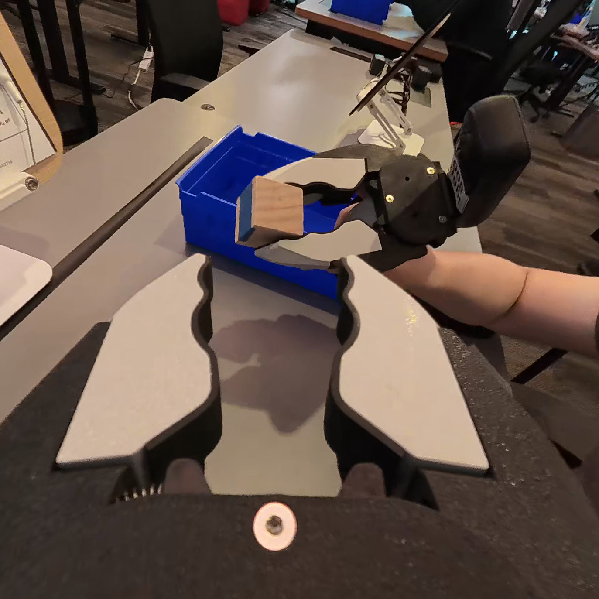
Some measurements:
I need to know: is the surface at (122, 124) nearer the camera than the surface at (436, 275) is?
no
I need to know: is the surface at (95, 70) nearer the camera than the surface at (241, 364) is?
no
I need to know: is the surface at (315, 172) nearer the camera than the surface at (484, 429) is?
no
